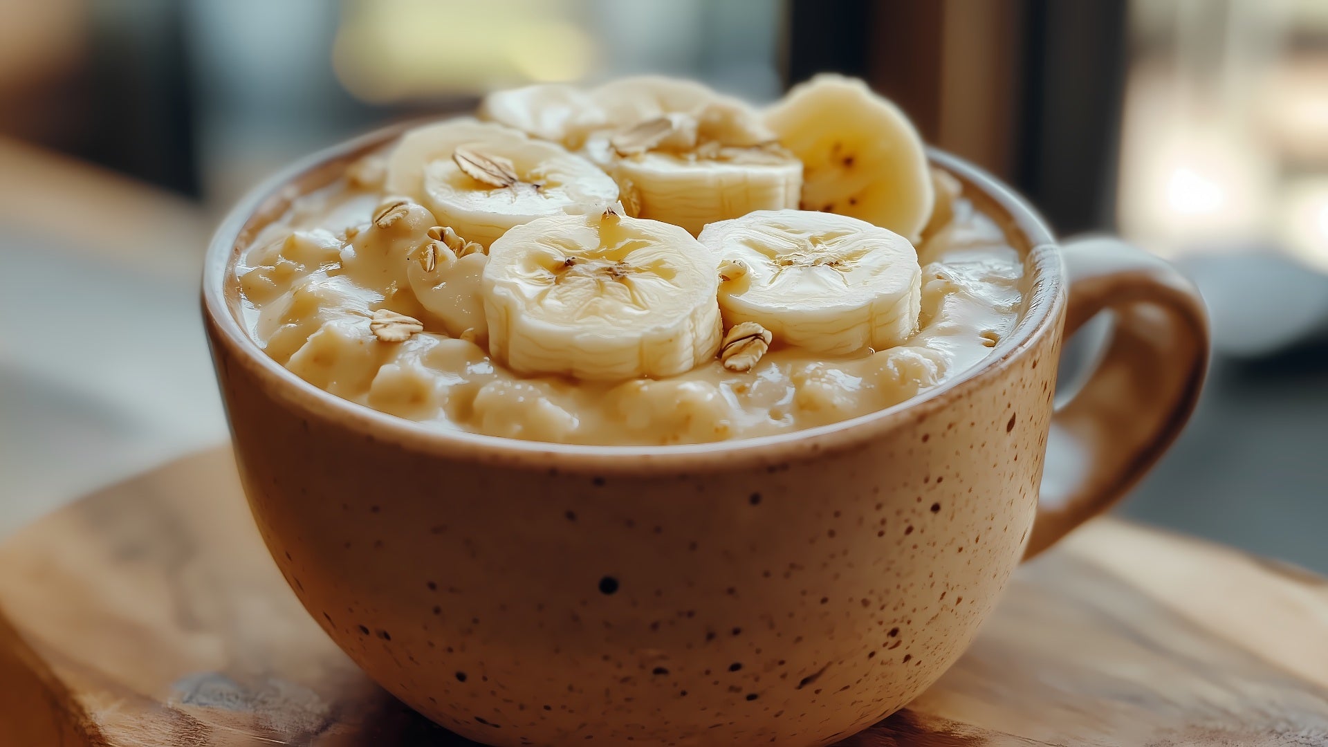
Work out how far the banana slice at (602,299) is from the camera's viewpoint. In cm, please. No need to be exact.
24 centimetres
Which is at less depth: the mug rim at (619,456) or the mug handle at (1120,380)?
the mug rim
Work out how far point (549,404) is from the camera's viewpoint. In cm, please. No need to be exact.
23 centimetres
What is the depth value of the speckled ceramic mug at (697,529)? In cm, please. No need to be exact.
22 centimetres
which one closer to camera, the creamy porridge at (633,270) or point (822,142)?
the creamy porridge at (633,270)
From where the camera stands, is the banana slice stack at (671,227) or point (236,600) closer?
the banana slice stack at (671,227)
